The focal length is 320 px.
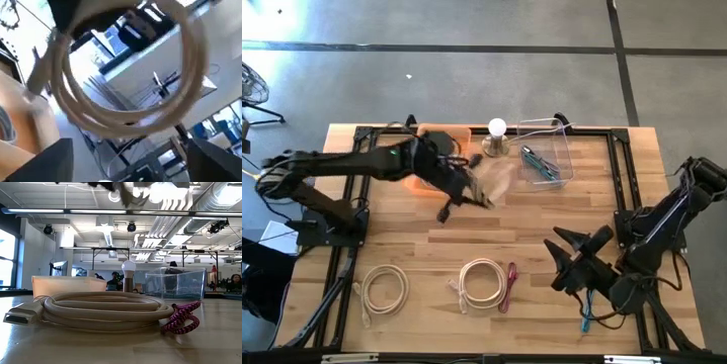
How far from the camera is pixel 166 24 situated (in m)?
0.317

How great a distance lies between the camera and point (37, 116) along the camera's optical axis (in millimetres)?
748

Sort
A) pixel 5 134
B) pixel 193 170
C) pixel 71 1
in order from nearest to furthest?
pixel 193 170, pixel 71 1, pixel 5 134

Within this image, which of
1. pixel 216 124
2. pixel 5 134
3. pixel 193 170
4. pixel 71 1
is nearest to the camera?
pixel 193 170

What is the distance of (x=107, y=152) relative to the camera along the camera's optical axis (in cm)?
358.6

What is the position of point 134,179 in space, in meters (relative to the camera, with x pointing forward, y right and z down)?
(3.085, 0.122, 0.858)

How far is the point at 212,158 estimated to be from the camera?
0.286ft

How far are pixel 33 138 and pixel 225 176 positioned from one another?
2.217ft

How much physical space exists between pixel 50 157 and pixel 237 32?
5.529 metres

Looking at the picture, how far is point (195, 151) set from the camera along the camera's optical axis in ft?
0.323

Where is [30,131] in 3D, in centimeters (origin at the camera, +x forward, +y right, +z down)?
(72.1, -20.7, 9.4)

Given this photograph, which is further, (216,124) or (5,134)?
(216,124)

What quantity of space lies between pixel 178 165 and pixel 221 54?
2.481 m

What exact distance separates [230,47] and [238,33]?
0.803 ft

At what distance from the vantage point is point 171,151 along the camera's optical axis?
11.557ft

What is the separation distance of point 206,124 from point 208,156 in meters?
5.316

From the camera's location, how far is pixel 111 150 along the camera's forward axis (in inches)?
142.61

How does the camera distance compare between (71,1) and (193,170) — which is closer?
(193,170)

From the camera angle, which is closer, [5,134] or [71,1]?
[71,1]

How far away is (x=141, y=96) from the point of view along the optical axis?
526.3 cm

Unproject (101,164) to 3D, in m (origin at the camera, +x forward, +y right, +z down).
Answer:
(3.476, -0.219, 0.807)

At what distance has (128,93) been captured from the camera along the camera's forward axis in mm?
5230
